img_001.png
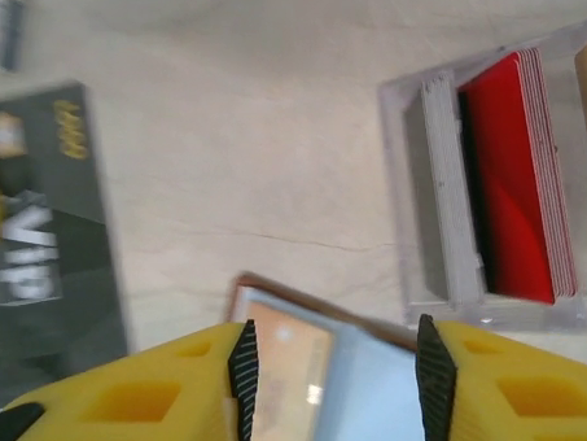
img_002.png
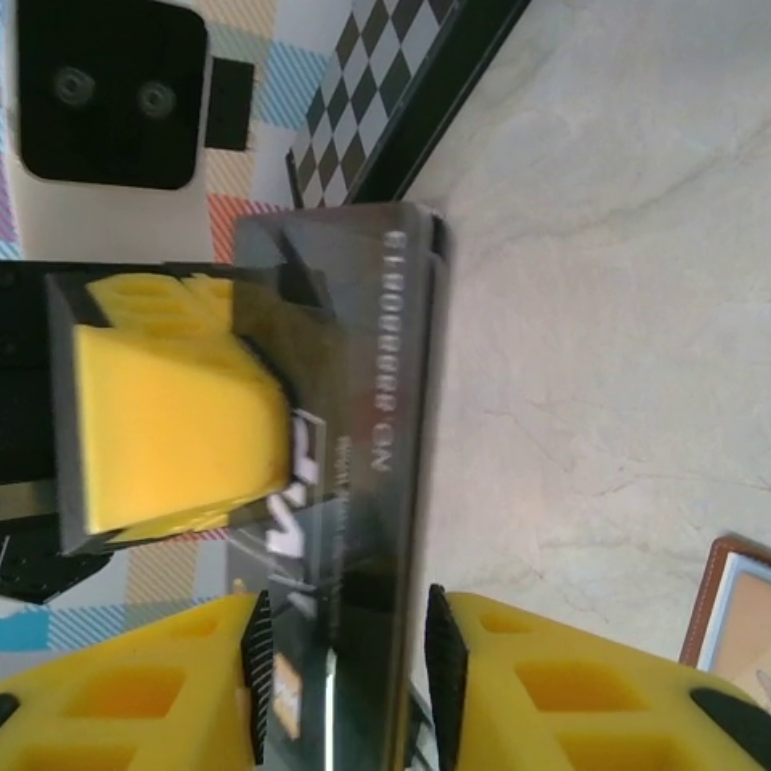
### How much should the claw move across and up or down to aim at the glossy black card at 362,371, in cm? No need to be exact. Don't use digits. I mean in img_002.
Zero centimetres right, then four centimetres up.

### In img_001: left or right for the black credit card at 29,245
Left.

